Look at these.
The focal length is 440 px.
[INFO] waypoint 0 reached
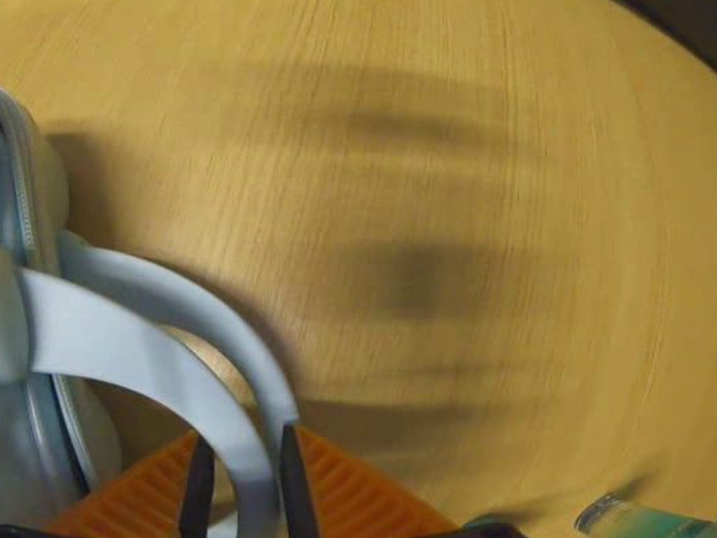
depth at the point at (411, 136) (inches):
7.7
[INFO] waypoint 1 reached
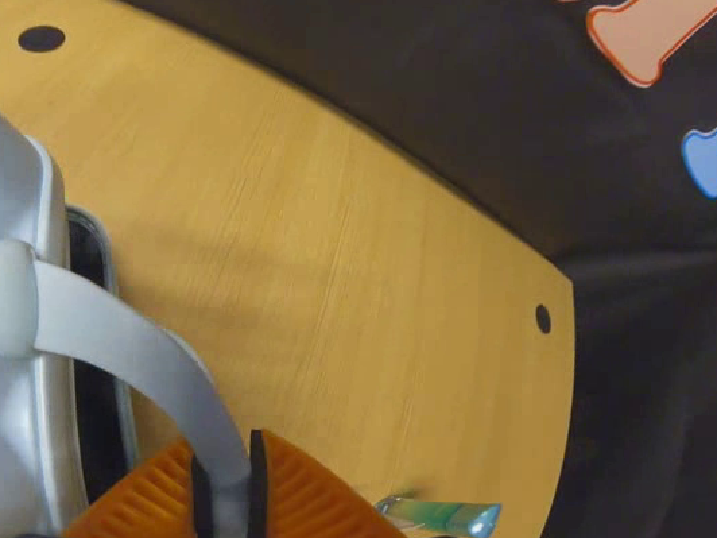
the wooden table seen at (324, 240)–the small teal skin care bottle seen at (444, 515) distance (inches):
13.4
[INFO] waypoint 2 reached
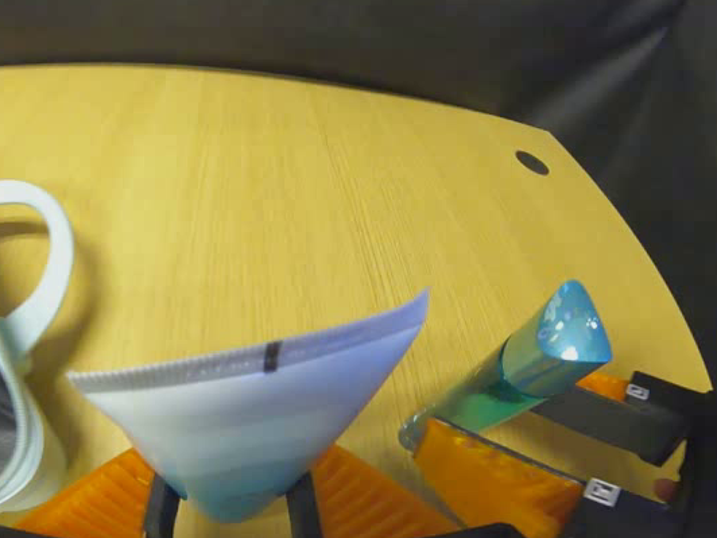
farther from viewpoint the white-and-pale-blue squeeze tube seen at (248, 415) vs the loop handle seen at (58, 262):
loop handle
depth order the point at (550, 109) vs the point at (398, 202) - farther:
point at (550, 109)
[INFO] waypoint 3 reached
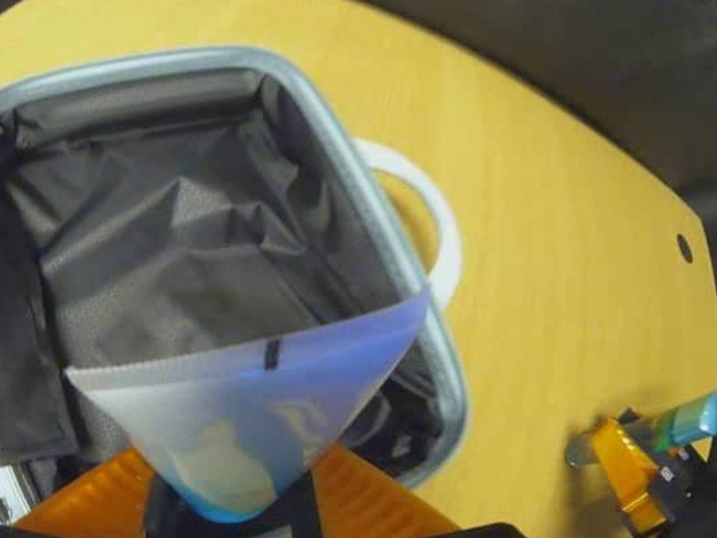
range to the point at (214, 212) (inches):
10.1
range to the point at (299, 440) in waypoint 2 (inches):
3.3
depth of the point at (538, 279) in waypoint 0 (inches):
8.1
